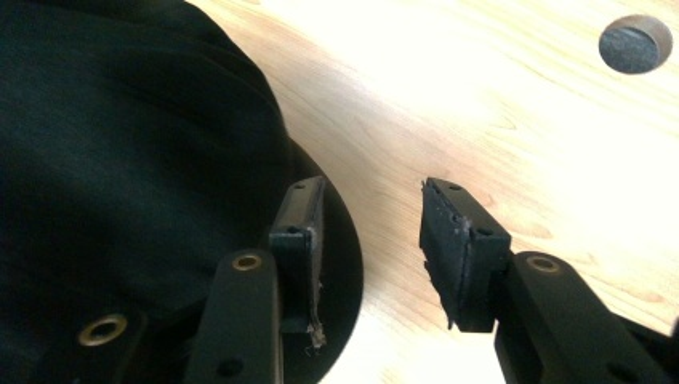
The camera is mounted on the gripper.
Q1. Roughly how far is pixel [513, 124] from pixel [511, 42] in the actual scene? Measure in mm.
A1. approx 72 millimeters

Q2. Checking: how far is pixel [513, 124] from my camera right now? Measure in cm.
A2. Somewhere near 29.4 centimeters.

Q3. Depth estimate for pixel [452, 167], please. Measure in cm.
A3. That's 30.4 centimeters.

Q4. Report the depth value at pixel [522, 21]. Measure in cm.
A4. That's 29.9 centimeters.

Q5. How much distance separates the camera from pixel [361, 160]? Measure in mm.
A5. It's roughly 324 millimeters from the lens.

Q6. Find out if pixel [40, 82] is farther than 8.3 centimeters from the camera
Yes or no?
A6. Yes.

